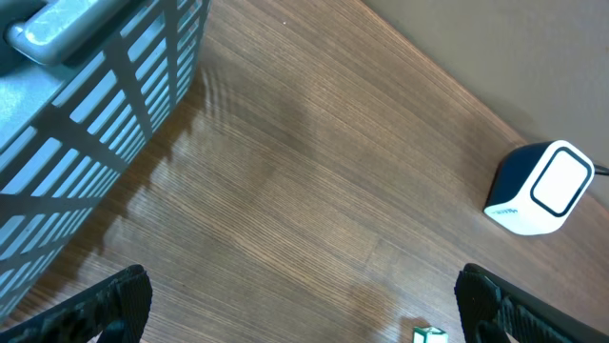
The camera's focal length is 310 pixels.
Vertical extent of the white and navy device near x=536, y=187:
8.9 cm
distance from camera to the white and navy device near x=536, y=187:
41.0 cm
